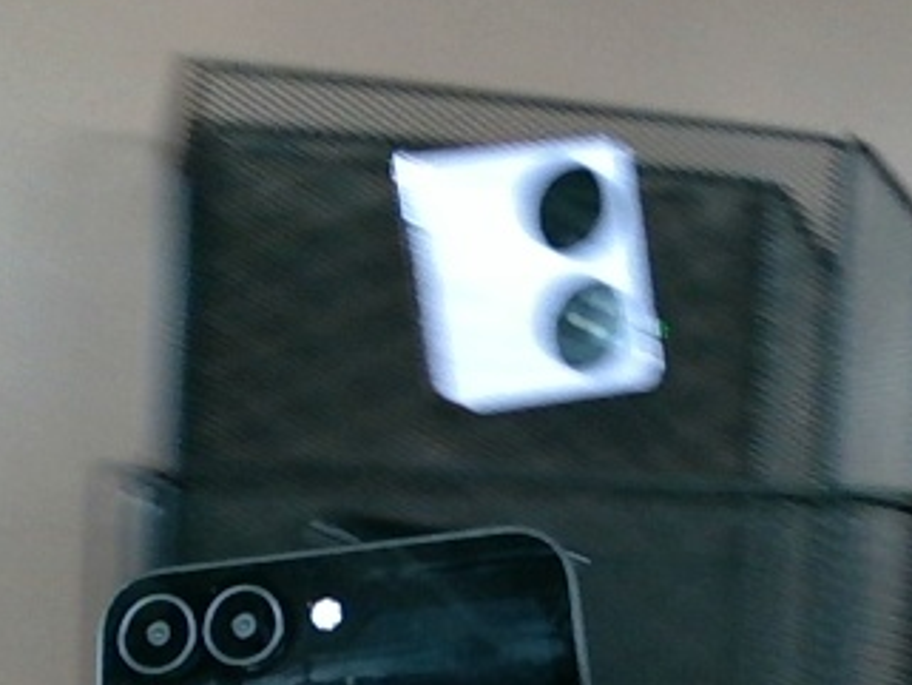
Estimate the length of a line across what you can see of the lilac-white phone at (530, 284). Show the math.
True span ≈ 8.7 cm
Edge pixels: (509, 145), (549, 403)
Apparent span = √((549 − 509)² + (403 − 145)²) = 261 px
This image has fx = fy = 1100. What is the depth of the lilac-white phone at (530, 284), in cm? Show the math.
Distance = focal length × true span / apparent span = 1100 × 8.7 / 261 = 36.7 cm
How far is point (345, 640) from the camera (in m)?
0.160
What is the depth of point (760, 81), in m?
0.474
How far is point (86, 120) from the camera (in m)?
0.421
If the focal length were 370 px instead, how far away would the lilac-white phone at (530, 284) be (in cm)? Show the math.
Distance = focal length × true span / apparent span = 370 × 8.7 / 261 = 12.3 cm
